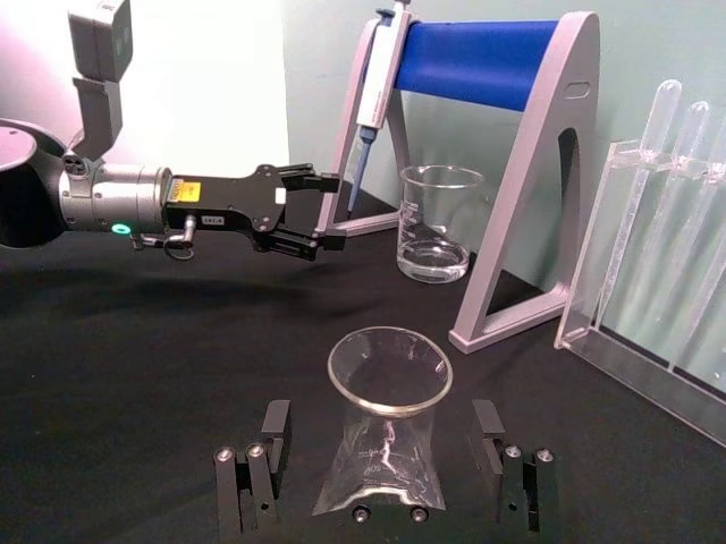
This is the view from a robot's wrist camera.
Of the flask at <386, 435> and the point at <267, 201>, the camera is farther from the point at <267, 201>.
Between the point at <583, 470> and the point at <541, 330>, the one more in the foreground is the point at <583, 470>.
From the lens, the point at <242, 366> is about 37.7 centimeters away.
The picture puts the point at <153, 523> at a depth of 25.5 centimeters.
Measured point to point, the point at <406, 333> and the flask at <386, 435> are 4.0 centimeters apart.
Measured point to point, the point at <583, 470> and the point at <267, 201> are 30.7 centimeters apart.
